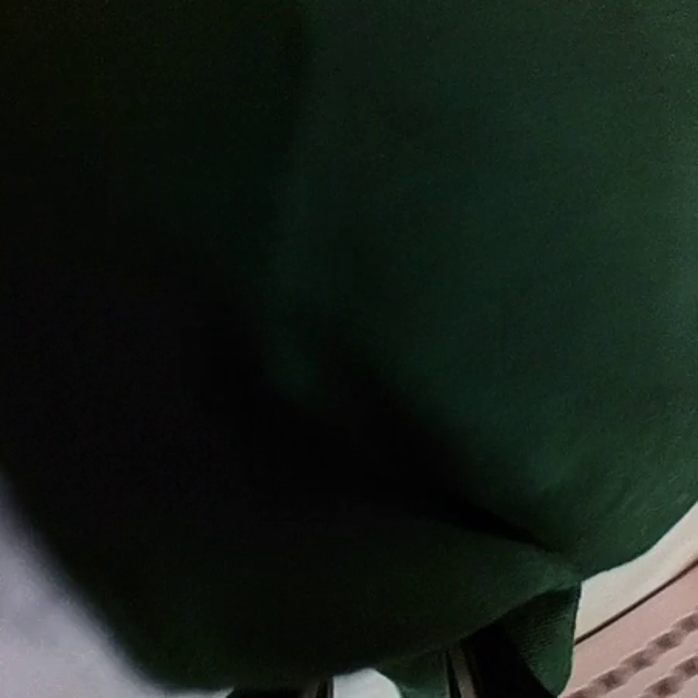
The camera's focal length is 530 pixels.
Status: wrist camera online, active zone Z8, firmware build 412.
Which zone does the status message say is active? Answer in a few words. Zone Z8
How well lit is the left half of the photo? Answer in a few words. Very dark, mostly in shadow
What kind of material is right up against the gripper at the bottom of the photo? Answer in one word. Fabric
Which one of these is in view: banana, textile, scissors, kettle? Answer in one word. Textile
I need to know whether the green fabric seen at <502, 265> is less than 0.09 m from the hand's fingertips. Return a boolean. true
